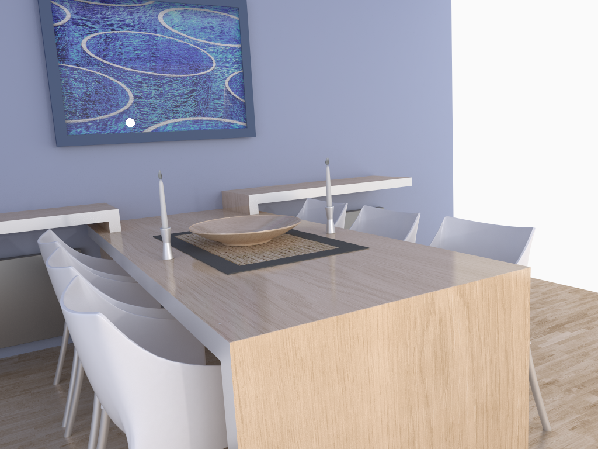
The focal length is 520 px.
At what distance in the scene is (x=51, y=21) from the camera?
289cm

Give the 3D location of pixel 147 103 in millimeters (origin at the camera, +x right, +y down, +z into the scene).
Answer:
(-933, -742, 3188)

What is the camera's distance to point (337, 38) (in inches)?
153

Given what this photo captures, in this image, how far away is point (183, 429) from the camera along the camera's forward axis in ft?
4.17

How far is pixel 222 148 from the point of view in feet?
11.6

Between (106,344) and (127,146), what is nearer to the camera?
(106,344)

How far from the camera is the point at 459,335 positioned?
4.88ft

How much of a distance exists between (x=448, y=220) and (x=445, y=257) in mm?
462

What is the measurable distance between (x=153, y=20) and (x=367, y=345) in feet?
8.60

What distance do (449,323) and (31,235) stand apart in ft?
8.31

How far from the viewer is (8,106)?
9.48 ft

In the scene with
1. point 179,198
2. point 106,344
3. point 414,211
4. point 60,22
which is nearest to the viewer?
point 106,344

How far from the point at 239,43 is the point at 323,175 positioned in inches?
44.5

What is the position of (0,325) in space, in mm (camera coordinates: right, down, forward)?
(-1684, 568, 2920)

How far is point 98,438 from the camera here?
5.29 ft

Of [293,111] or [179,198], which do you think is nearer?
[179,198]

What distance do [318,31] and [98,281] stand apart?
99.9 inches

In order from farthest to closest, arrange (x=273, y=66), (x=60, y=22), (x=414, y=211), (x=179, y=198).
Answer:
(x=414, y=211)
(x=273, y=66)
(x=179, y=198)
(x=60, y=22)

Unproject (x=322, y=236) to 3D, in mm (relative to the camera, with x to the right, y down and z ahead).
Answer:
(103, 53, 2306)

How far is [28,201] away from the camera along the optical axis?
299 cm

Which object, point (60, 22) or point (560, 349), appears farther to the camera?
point (60, 22)

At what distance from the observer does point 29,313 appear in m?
2.99

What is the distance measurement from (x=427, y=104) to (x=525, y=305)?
3.05 metres
